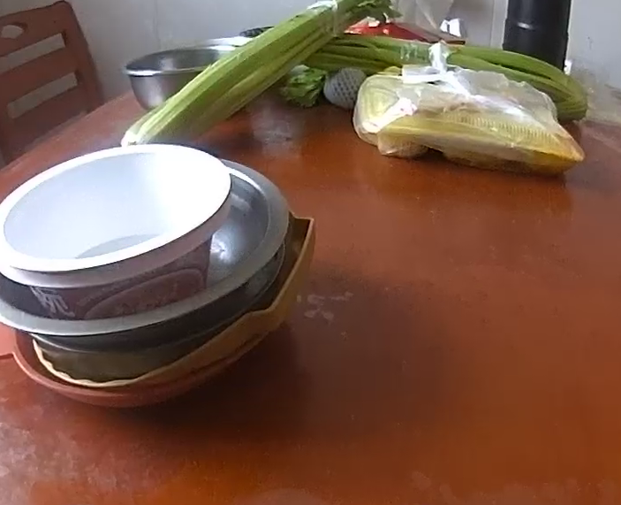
the surface at column 523, row 352 / the surface at column 525, row 416 distance:
2 in
the surface at column 150, row 252 depth from viewpoint:
7 in
est. distance the surface at column 289, row 122 to the surface at column 150, row 252:
17 in
